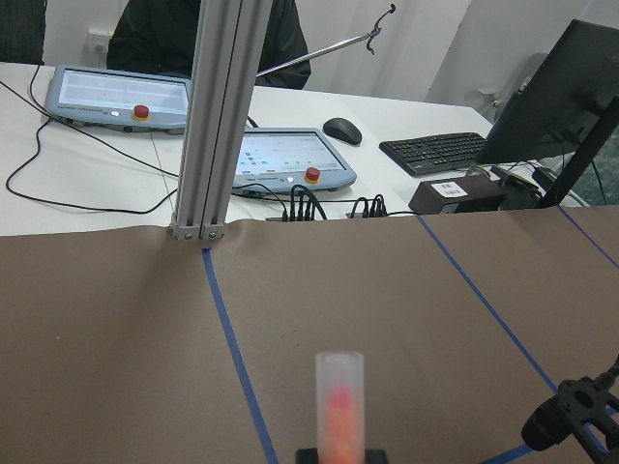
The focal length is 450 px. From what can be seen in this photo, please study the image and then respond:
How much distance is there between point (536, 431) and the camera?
35.3 centimetres

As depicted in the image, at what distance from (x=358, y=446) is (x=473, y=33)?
2.40 metres

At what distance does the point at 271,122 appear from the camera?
1140 mm

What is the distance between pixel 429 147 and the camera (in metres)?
1.26

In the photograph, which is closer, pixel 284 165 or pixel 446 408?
pixel 446 408

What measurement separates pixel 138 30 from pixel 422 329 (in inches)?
45.78

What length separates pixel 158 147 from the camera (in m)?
0.93

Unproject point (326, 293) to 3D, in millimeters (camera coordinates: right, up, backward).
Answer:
(22, -80, -602)

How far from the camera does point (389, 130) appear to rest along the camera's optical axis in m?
1.31

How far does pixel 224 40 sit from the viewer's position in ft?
1.43

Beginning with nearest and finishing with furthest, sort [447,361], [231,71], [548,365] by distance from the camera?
[231,71] < [447,361] < [548,365]

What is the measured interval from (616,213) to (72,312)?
1.15 meters

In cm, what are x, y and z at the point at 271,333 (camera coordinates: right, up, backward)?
(-4.5, -11.7, -52.7)

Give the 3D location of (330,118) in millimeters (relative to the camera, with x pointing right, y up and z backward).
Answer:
(58, 324, -1257)

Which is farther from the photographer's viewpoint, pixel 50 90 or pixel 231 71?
pixel 50 90

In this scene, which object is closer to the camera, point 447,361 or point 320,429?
point 320,429

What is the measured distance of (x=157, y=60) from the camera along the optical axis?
1.32 m

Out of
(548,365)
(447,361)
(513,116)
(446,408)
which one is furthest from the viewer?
(513,116)

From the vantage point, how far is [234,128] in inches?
20.11

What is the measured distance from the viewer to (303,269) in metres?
0.62

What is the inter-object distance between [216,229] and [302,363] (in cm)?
21.5

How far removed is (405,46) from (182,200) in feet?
7.12

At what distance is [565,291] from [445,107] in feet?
3.26
